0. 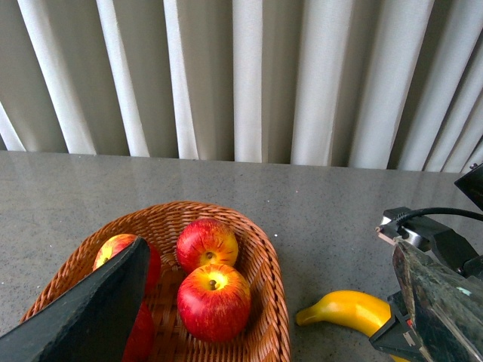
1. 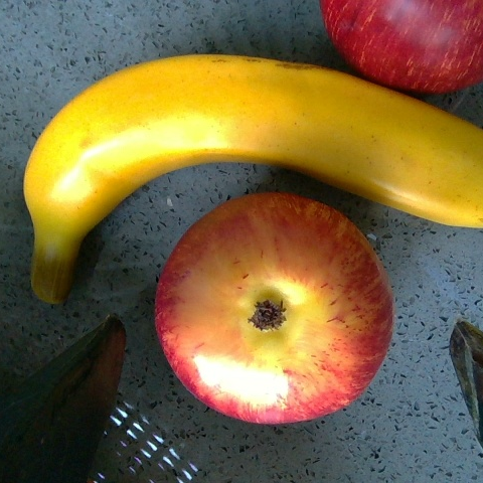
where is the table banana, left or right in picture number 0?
right

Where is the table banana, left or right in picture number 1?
left

